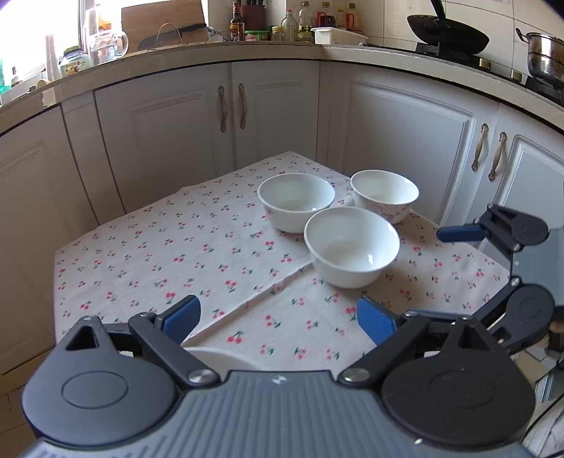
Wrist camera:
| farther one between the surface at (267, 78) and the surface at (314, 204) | The surface at (267, 78). |
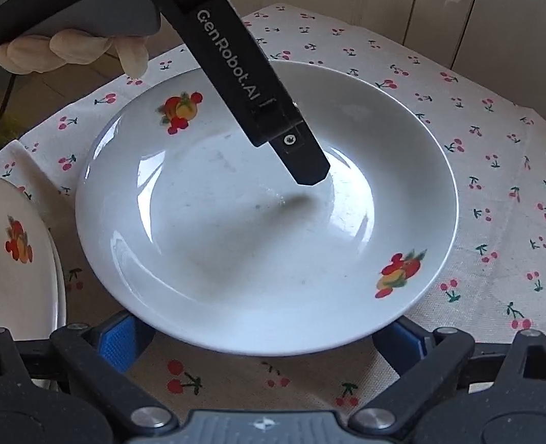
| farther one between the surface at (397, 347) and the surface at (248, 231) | The surface at (248, 231). |
